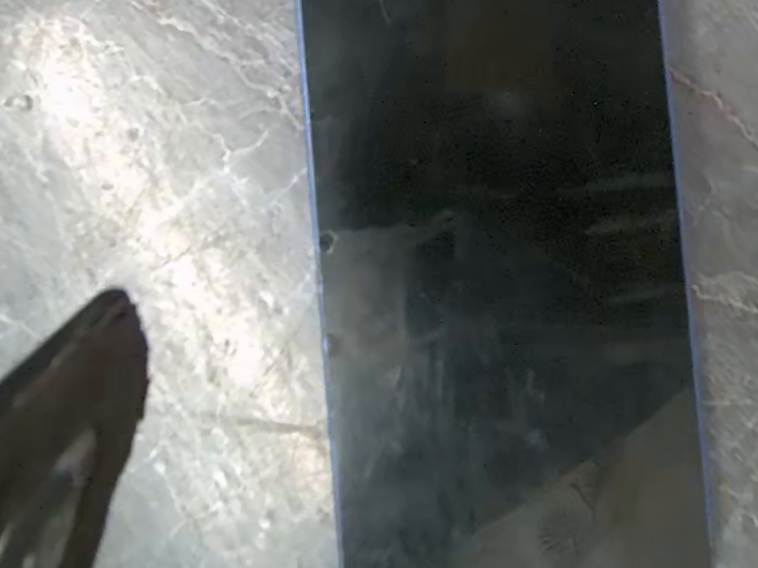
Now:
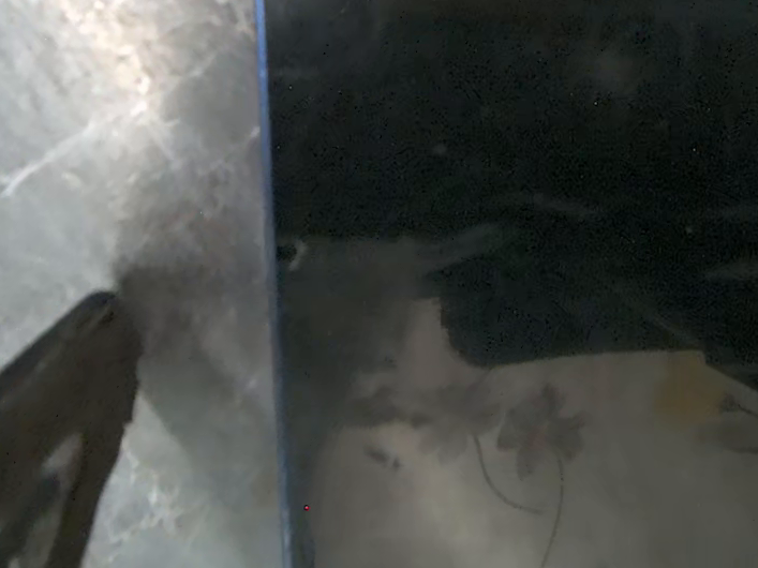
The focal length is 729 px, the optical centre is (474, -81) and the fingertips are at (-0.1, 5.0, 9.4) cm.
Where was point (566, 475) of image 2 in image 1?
[513, 380]
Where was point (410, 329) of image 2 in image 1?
[404, 286]
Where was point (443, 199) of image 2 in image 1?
[418, 196]
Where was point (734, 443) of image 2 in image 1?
[625, 355]
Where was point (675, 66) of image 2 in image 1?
[546, 94]
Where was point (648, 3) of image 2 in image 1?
[523, 58]
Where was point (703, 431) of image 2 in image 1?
[600, 347]
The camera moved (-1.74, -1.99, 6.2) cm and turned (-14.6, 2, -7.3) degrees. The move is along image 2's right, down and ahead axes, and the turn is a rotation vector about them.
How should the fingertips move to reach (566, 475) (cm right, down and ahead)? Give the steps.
Same point in image 1: (513, 380)
Lens distortion: small
Without the rotation = (513, 380) rotated by (14.6, -2, 7.3) degrees = (443, 152)
Shift in y = 152 - 475 = -323 px
Pixels from centre = 152 - (-81) = 233 px
Depth = (focal length · move down - pixels from centre · move ahead) / shift = (729 · (-1.99) - 233 · 6.2) / (-323) = (-1450.71 - 1444.6) / (-323) = -2895.31 / (-323) = 9.0 cm
Right of the camera ≈ 1.1 cm
Down from the camera ≈ 6.4 cm
Offset = (right, down, depth) - fingertips = (1.1, 6.4, 9.0) - (-0.1, 5.0, 9.4) = (1.2, 1.4, -0.4) cm
Would closing now pinch that exact spot? maybe
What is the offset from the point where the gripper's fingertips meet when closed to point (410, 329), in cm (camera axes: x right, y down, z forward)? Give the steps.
Same point in image 1: (404, 286)
Lens distortion: small
Without the rotation = (404, 286) rotated by (14.6, -2, 7.3) degrees = (354, 65)
Shift in y = 65 - 329 = -264 px
Pixels from centre = 65 - (-81) = 146 px
Depth = (focal length · move down - pixels from centre · move ahead) / shift = (729 · (-1.99) - 146 · 6.2) / (-264) = (-1450.71 - 905.2) / (-264) = -2355.91 / (-264) = 8.9 cm
Right of the camera ≈ -0.8 cm
Down from the camera ≈ 4.7 cm
Offset = (right, down, depth) - fingertips = (-0.8, 4.7, 8.9) - (-0.1, 5.0, 9.4) = (-0.7, -0.3, -0.5) cm
Would closing now pinch that exact spot? yes
